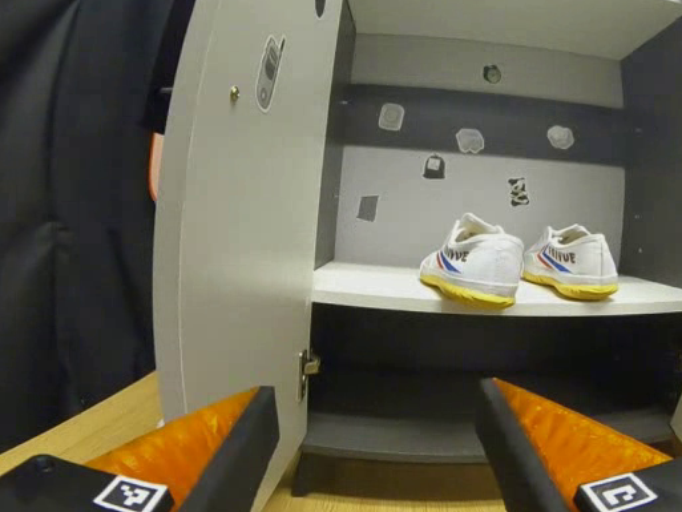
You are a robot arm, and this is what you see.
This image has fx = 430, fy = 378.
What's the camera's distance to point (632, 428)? Approximately 0.389 m.
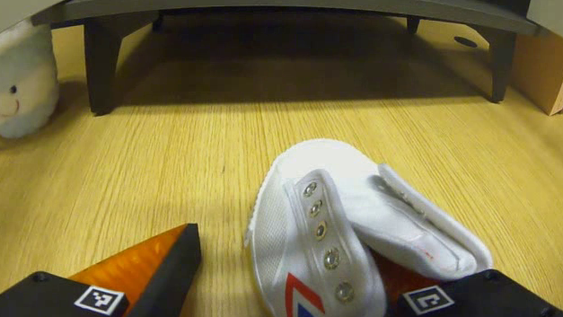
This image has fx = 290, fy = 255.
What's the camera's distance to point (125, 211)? Approximately 0.176 m.
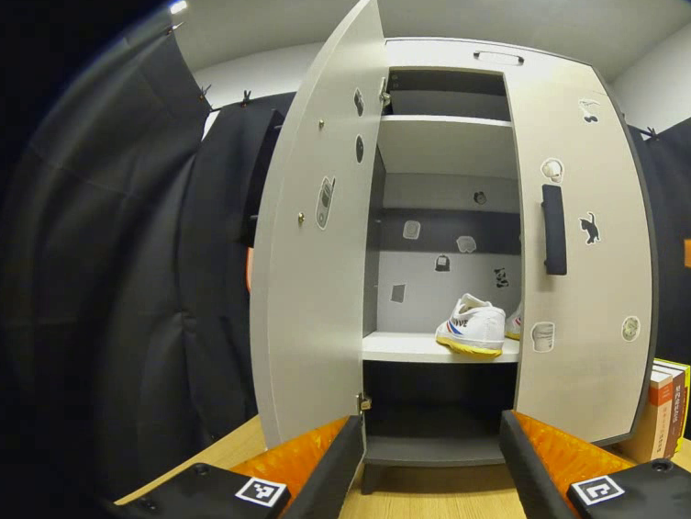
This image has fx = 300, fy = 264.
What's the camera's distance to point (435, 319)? Approximately 0.642 m.
